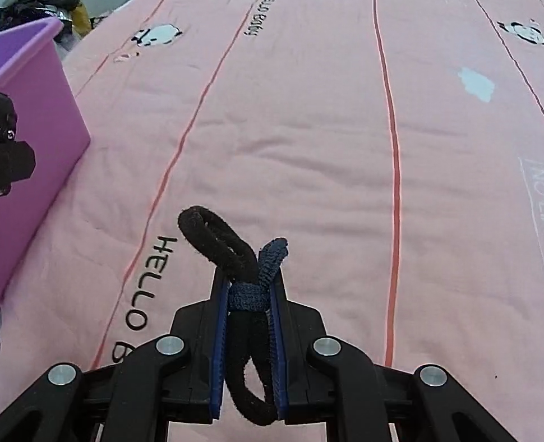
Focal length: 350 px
- Looking at this photo, is the surface at column 8, row 433 or the surface at column 197, row 130 farther from where the picture was taken?
- The surface at column 197, row 130
- Estimate the camera's range to the surface at column 431, row 96. Roughly is fine.
- Around 40 cm
- how far is it the surface at column 521, row 198 to the surface at column 424, row 159
Roughly is fine.
- Around 12 cm
- How far is the surface at column 431, row 96 located from the surface at column 8, row 433? Roughly is fine.
- Around 49 cm
- What is the distance between the camera and the surface at column 424, row 159? Roughly is fine.
- Around 35 cm
- does the surface at column 521, row 198 sit closer to the lens than the surface at column 427, row 56 does
- Yep
